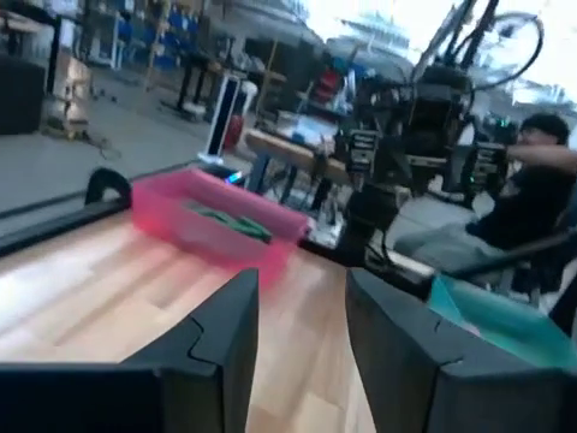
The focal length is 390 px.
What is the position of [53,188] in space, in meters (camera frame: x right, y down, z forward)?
(-1.614, -0.194, 2.589)

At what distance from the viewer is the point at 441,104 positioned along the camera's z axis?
0.461 m

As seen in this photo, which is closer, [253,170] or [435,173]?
[435,173]

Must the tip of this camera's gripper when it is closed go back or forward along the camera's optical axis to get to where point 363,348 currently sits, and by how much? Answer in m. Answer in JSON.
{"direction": "back", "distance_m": 0.018}

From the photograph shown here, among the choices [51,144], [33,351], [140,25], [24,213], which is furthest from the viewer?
[140,25]

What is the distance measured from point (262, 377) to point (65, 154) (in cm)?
346.3

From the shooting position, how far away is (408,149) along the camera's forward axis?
1.570 ft

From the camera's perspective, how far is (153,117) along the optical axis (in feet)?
16.349

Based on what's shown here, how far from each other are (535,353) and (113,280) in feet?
2.181

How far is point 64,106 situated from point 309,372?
168.20 inches

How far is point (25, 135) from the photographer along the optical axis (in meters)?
3.326

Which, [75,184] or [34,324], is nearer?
[34,324]

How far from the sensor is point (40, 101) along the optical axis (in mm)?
3327

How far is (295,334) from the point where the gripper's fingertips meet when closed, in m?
0.398

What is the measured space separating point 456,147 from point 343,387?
0.985ft

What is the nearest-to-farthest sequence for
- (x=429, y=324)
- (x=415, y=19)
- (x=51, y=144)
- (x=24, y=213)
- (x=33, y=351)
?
(x=429, y=324) < (x=33, y=351) < (x=24, y=213) < (x=51, y=144) < (x=415, y=19)

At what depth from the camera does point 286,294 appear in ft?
1.873

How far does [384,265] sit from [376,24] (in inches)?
149.43

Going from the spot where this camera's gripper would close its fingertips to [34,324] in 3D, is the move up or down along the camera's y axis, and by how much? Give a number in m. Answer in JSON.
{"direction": "down", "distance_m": 0.084}

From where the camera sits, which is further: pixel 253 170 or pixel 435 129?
pixel 253 170

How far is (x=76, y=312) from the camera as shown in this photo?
1.297ft

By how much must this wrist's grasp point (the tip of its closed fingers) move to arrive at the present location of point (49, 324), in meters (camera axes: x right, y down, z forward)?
(-0.239, 0.085, 0.258)

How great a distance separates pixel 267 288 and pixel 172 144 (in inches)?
156.78

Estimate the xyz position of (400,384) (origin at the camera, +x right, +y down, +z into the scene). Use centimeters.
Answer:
(2.1, 3.1, 7.3)

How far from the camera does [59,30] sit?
382.5 cm

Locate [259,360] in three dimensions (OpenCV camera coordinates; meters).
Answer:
(-0.032, 0.156, 0.421)

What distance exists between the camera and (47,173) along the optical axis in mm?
2762
